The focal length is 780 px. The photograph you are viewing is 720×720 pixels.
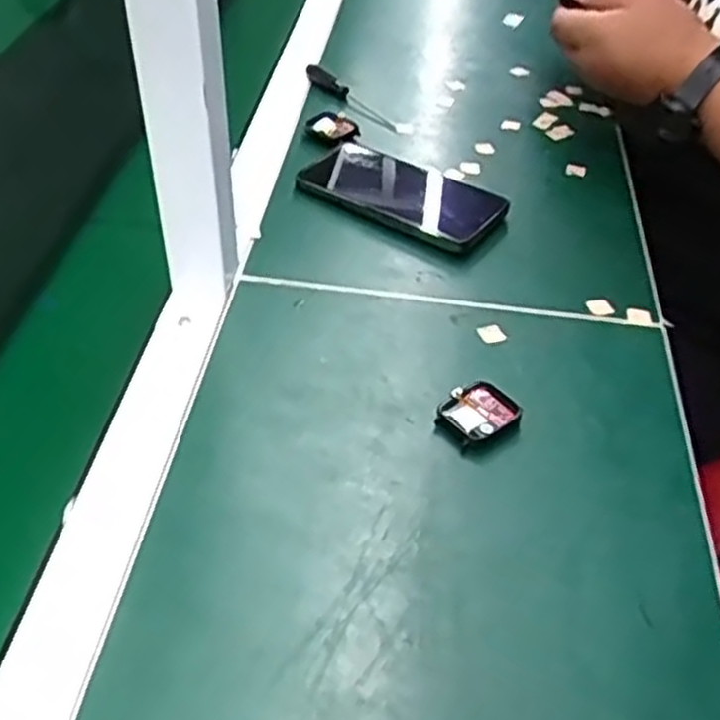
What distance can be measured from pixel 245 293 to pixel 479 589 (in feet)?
0.883

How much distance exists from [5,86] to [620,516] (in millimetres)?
1714

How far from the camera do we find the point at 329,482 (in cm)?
43.8

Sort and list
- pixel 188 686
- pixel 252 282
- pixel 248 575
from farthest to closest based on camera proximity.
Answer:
pixel 252 282
pixel 248 575
pixel 188 686

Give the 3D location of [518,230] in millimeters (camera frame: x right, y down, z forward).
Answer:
(123, -101, 625)

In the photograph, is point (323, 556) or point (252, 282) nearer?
point (323, 556)

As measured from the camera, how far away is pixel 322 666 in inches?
14.13

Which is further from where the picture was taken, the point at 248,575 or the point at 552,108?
the point at 552,108

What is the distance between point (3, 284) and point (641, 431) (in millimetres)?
1637

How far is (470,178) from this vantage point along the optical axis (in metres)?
0.670

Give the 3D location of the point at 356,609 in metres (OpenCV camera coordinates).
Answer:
(-0.002, 0.124, 0.382)

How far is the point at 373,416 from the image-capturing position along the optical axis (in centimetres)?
47.6

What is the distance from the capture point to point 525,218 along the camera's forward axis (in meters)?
0.634

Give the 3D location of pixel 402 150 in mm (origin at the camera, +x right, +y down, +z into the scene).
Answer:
(36, -186, 703)

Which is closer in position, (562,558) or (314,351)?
(562,558)

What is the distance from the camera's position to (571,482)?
17.71 inches

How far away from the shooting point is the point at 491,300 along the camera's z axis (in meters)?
0.554

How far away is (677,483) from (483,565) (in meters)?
0.132

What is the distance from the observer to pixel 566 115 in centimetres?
77.5

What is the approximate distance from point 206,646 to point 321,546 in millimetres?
80

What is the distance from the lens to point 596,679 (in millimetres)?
372

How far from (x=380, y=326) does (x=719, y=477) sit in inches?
23.17

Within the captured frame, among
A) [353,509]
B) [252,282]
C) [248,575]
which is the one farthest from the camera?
[252,282]
